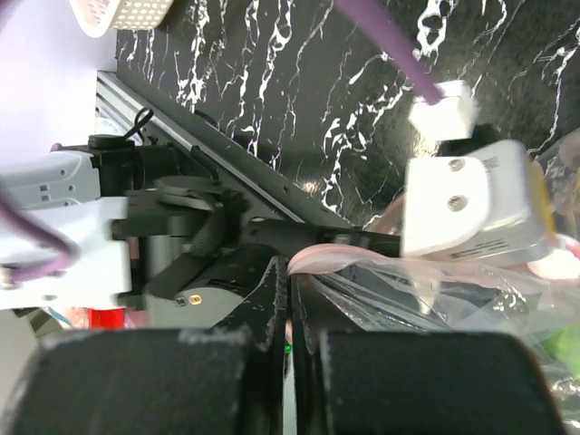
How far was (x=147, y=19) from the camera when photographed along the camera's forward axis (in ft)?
1.561

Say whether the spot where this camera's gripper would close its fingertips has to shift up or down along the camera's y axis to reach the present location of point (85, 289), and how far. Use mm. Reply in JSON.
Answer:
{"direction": "down", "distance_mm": 21}

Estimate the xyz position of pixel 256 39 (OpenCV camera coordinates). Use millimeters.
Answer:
(-42, -202, 391)

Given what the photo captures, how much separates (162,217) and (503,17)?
0.259 meters

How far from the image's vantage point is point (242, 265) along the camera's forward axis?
16.4cm

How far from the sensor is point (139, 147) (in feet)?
1.583

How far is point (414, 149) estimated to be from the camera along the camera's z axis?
295mm

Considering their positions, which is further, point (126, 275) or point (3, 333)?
point (3, 333)

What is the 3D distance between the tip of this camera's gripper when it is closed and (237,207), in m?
0.090

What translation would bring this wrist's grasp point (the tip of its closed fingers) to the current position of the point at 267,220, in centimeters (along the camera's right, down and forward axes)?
(-1.4, -2.0, 7.2)

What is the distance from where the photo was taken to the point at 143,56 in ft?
1.825

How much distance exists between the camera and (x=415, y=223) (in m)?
0.135

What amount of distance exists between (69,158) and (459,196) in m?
0.401

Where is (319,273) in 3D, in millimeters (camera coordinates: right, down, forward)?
(10, 20, 139)

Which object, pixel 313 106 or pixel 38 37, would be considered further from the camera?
pixel 38 37

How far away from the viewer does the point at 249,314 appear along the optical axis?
89 millimetres

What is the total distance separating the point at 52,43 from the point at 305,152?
1.759 feet

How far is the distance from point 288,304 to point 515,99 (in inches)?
9.19

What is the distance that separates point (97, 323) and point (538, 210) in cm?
79.7

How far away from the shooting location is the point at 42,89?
0.628 meters

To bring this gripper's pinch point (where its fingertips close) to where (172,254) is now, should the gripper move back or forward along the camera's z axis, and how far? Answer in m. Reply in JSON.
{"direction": "forward", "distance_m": 0.063}

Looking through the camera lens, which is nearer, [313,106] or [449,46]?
[449,46]

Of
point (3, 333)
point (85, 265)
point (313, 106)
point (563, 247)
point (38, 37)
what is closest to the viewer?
point (563, 247)

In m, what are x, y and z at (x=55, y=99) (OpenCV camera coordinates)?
(-0.442, -0.227, 0.652)

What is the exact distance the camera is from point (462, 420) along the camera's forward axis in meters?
0.029

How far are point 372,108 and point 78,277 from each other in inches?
10.21

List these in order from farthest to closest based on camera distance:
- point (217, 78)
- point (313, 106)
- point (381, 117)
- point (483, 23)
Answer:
point (217, 78) → point (313, 106) → point (381, 117) → point (483, 23)
